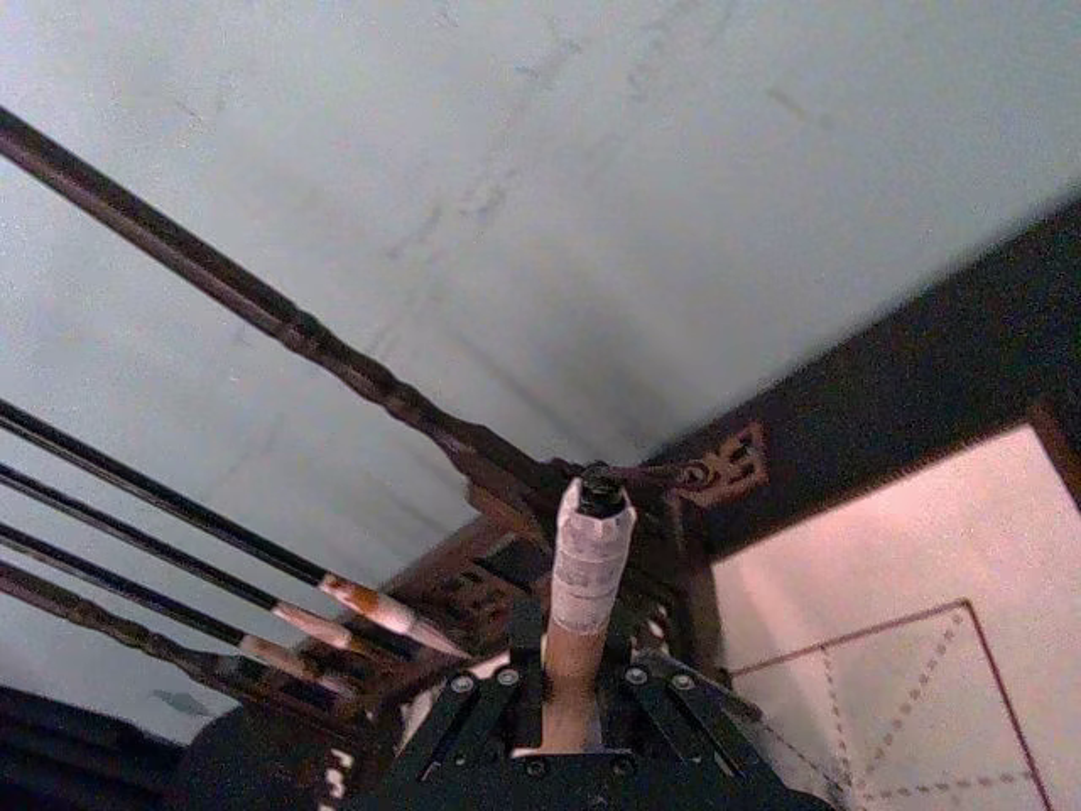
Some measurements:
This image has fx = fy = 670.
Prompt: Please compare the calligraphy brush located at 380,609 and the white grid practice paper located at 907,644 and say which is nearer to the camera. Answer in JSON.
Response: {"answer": "white grid practice paper"}

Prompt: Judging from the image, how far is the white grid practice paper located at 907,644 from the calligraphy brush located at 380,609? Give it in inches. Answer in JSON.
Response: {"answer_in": 8}

